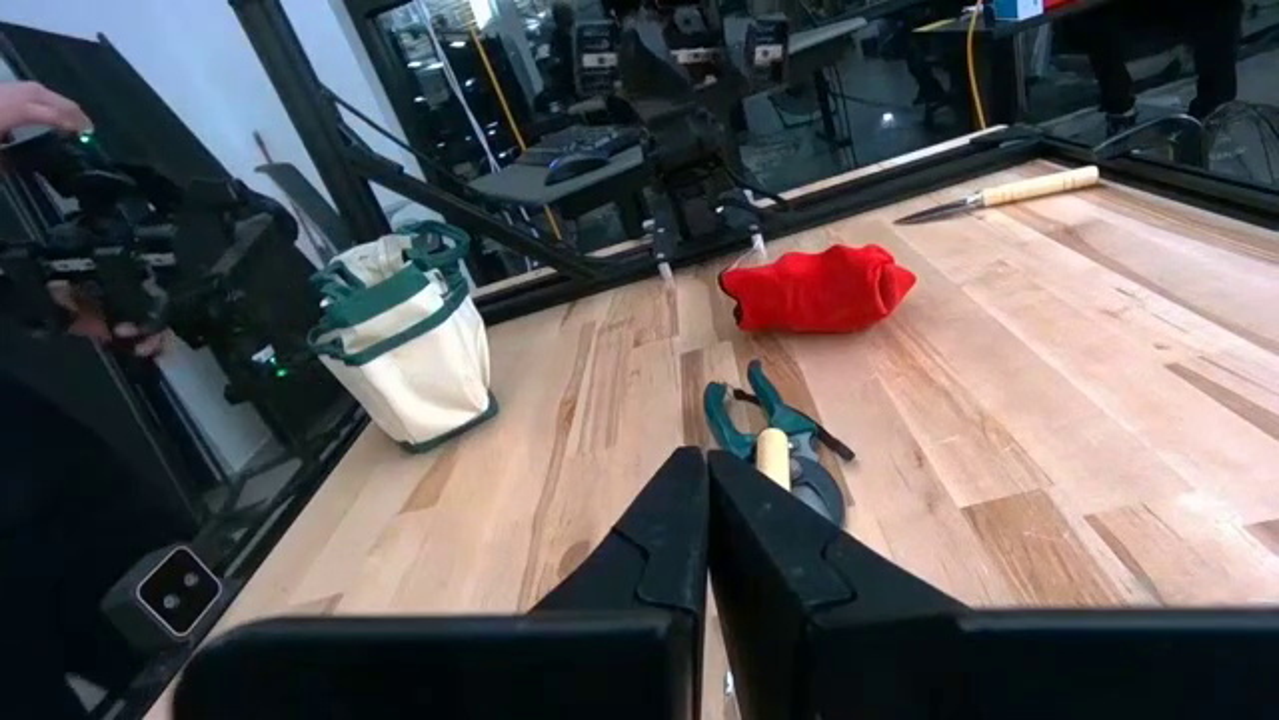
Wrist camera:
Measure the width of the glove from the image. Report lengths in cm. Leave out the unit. 5.6
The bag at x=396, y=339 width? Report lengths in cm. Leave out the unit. 12.4
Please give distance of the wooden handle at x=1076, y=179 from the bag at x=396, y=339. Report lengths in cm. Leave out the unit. 59.8
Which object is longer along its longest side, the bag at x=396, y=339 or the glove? bag
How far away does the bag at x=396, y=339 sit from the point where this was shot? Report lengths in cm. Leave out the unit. 48.3
